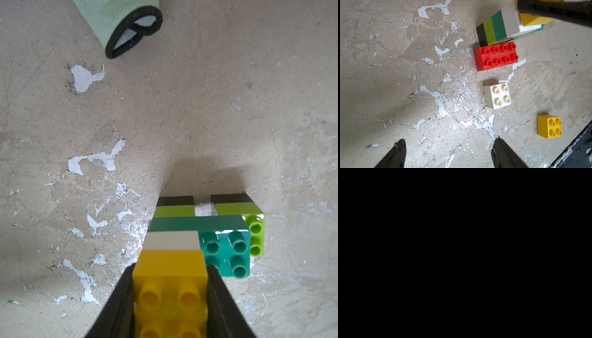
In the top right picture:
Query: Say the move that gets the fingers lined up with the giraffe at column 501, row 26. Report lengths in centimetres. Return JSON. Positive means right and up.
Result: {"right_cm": 6.0, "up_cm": 6.5}
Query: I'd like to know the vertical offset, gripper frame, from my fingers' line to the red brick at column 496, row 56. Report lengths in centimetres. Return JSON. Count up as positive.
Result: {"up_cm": 2.3}
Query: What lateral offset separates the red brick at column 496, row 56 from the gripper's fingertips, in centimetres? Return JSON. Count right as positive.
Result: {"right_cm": 6.5}
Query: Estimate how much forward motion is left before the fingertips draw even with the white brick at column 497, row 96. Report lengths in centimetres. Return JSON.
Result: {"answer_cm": 9.1}
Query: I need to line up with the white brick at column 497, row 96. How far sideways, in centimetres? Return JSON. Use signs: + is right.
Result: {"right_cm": 6.5}
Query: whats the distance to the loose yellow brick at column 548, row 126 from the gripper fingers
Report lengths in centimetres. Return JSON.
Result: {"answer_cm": 20.4}
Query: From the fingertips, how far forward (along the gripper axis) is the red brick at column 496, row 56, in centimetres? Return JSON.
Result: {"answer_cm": 11.9}
